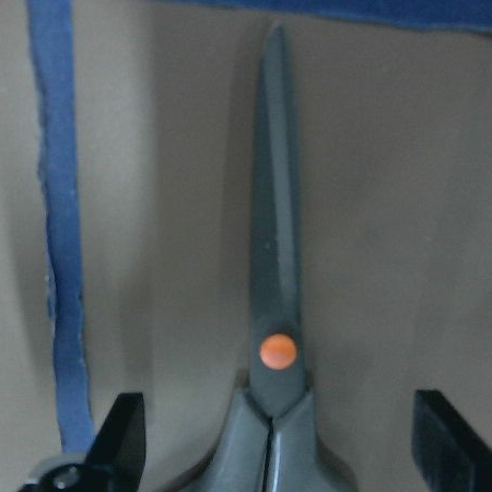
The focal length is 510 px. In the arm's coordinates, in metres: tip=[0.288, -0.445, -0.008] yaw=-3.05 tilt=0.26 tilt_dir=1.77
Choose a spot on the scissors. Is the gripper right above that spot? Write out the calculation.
Scissors: pixel (267, 476)
Going straight down, the gripper lands at: (276, 445)
Offset right in the picture ≈ -0.003 m
Offset up in the picture ≈ -0.011 m
Picture right, in the arm's axes = (cos(yaw), sin(yaw)) = (cos(-3.05), sin(-3.05)) = (-0.996, -0.091)
Picture up, in the arm's axes = (-sin(yaw), cos(yaw)) = (0.091, -0.996)
Move = offset right * picture right + offset up * picture up = -0.003 * (-0.996, -0.091) + (-0.011) * (0.091, -0.996) = (0.002, 0.011) m
New position = tip + move = (0.288, -0.445) + (0.002, 0.011) = (0.290, -0.434) m
Length of the move = sqrt(0.002^2 + 0.011^2) = 0.011 m
Lined up (within 0.02 m)? 0.011 < 0.02, so yes
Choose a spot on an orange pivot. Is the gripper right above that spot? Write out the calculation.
Orange pivot: pixel (279, 349)
Going straight down, the gripper lands at: (276, 445)
Offset right in the picture ≈ -0.001 m
Offset up in the picture ≈ 0.038 m
Picture right, in the arm's axes = (cos(yaw), sin(yaw)) = (cos(-3.05), sin(-3.05)) = (-0.996, -0.091)
Picture up, in the arm's axes = (-sin(yaw), cos(yaw)) = (0.091, -0.996)
Move = offset right * picture right + offset up * picture up = -0.001 * (-0.996, -0.091) + 0.038 * (0.091, -0.996) = (0.004, -0.038) m
New position = tip + move = (0.288, -0.445) + (0.004, -0.038) = (0.292, -0.483) m
Length of the move = sqrt(0.004^2 + (-0.038)^2) = 0.038 m
Lined up (within 0.02 m)? 0.038 >= 0.02, so no
